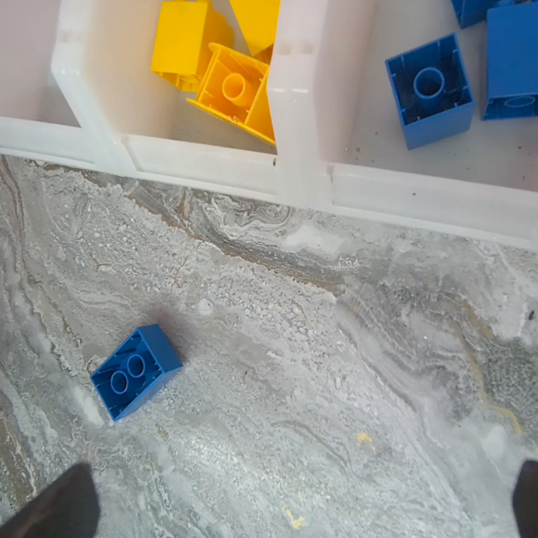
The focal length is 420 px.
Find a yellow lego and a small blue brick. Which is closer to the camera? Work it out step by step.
Yellow lego: pixel (191, 24), depth ≈ 23.8 cm
Small blue brick: pixel (526, 29), depth ≈ 18.4 cm
Comparison: 18.4 < 23.8
Closer: small blue brick
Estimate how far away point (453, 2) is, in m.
0.222
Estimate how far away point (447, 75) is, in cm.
20.0
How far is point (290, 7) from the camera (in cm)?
17.2
